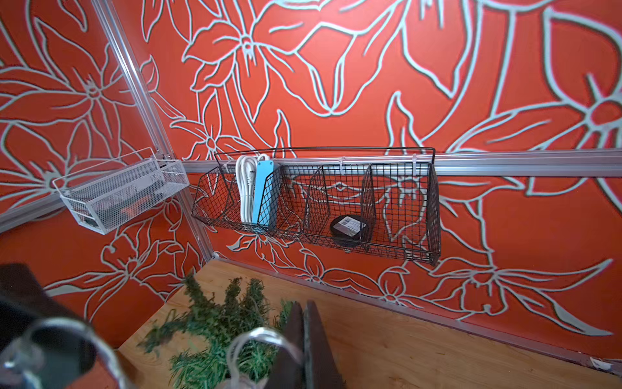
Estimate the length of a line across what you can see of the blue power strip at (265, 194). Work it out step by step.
Real size ~ 14.6 cm
Edge pixels: (264, 225), (268, 160)
Size in the image = sqrt((268 - 264)**2 + (225 - 160)**2) = 65 px
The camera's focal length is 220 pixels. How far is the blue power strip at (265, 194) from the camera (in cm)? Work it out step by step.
Distance = focal length * real size / size in the image = 220 * 14.6 / 65 = 49.4 cm
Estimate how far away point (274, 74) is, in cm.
49.3
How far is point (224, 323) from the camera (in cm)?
22.6
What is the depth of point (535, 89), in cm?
32.5
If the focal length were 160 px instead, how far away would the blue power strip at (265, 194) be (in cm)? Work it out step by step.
Distance = focal length * real size / size in the image = 160 * 14.6 / 65 = 35.9 cm
